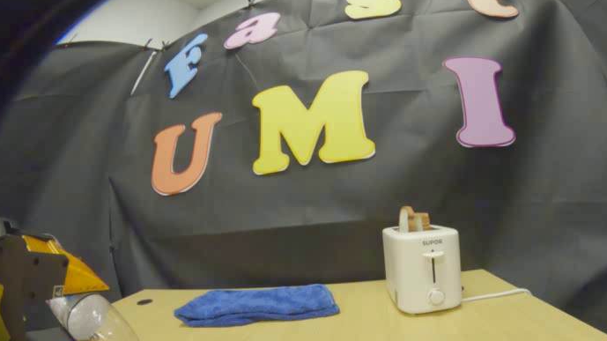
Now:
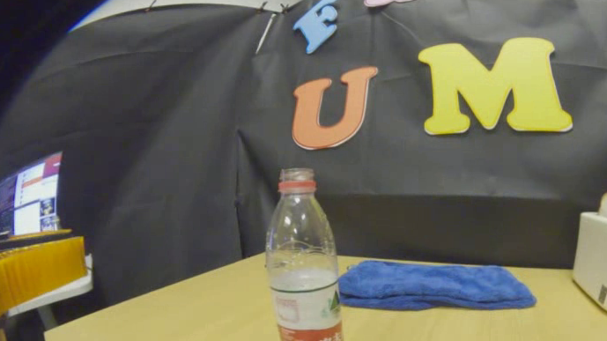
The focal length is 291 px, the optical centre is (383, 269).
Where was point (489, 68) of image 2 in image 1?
[308, 107]
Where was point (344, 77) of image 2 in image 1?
[195, 123]
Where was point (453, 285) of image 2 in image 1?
[269, 302]
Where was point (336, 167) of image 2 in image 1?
[186, 210]
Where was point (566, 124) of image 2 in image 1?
[370, 151]
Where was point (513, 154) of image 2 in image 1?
[325, 184]
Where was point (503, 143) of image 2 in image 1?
[318, 174]
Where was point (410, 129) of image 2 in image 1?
[243, 171]
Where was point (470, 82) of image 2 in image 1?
[291, 122]
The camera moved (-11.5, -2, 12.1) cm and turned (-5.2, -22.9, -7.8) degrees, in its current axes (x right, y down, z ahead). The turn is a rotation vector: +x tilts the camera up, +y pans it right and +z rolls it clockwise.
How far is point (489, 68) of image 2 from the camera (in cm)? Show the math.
Match in image 1: (308, 107)
Lens distortion: too large to triangulate
Estimated depth ≈ 48.6 cm
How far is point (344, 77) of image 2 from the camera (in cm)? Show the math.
Match in image 1: (195, 123)
Lens distortion: too large to triangulate
Estimated depth ≈ 68.0 cm
